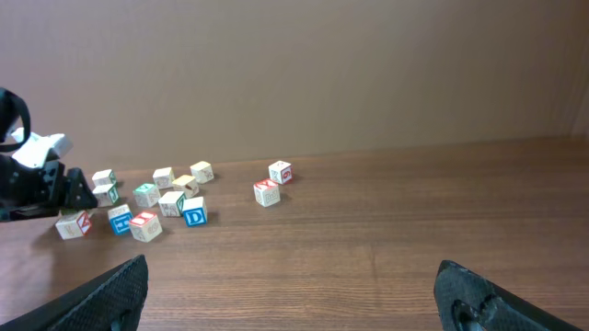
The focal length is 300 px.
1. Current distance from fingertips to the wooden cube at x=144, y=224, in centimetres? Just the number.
38.2
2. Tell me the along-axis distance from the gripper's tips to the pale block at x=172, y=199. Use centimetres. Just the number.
32.7
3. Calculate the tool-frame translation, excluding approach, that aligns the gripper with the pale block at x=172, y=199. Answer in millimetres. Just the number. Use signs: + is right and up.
(-188, -171)
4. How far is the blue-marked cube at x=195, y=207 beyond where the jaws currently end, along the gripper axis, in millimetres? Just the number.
298
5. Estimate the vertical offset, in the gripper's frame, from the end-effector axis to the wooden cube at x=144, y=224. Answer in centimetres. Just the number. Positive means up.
-17.7
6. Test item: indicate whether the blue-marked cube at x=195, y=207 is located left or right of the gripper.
left
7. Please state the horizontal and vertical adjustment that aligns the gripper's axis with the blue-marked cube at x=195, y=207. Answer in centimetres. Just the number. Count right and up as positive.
(-14.3, -16.7)
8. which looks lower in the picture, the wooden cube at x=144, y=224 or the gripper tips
the gripper tips
